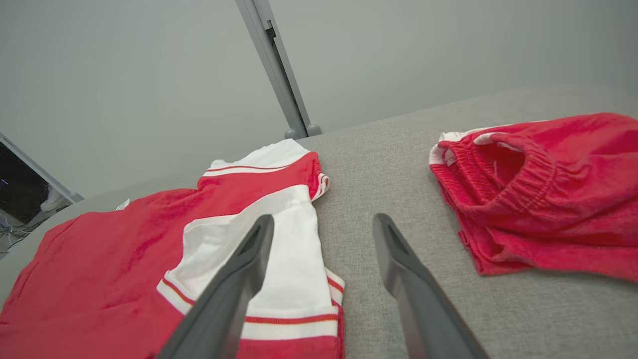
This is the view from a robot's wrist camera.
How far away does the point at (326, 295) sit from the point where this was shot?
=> Estimated at 15.5 centimetres.
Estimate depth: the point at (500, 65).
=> It's about 55.5 centimetres away.
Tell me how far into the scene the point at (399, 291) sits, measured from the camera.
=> It's 7.9 centimetres away.
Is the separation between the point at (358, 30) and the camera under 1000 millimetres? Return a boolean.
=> True
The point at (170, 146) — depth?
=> Estimated at 78.1 centimetres.
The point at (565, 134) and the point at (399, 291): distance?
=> It's about 21.0 centimetres.
